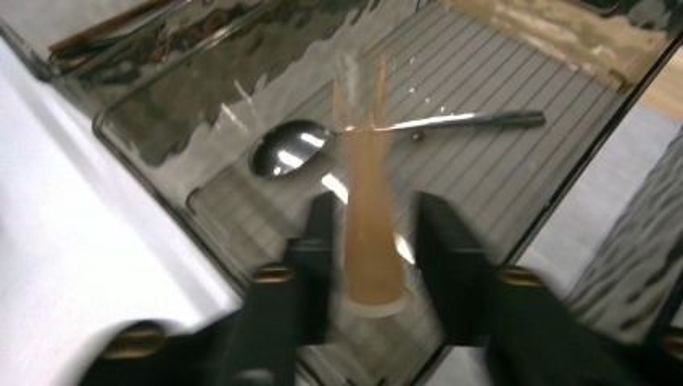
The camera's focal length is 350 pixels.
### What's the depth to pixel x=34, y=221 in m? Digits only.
0.209

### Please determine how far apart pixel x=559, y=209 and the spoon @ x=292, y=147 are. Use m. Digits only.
0.151

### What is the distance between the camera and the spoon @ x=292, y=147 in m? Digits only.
0.205

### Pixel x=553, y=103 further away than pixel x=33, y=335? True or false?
True

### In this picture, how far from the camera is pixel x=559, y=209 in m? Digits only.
0.187

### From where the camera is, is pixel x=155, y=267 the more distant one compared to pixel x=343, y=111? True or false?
False

